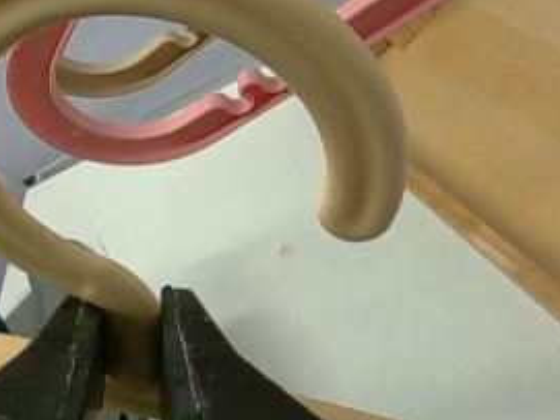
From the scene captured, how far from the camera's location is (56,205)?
42.99 inches

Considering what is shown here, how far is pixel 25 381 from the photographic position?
94 mm

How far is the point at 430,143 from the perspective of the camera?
72.0 centimetres

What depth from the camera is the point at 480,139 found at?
68.8 centimetres

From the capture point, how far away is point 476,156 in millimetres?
682

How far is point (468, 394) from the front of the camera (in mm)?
593

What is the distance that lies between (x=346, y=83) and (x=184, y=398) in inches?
1.74

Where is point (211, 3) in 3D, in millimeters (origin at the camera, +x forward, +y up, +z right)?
(98, 25, -8)

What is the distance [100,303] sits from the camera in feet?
0.426

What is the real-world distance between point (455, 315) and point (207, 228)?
0.311 metres

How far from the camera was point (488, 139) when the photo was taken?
2.238 feet

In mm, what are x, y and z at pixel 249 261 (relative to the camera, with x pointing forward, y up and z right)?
(795, -49, -32)

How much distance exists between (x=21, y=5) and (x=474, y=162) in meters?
0.611

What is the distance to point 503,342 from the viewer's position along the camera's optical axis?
0.597m

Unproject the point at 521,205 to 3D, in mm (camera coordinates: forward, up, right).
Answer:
(633, 4, 173)

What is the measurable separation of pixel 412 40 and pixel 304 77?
0.717 meters

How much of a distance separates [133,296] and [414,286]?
55.0cm

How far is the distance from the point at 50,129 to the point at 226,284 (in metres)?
0.551
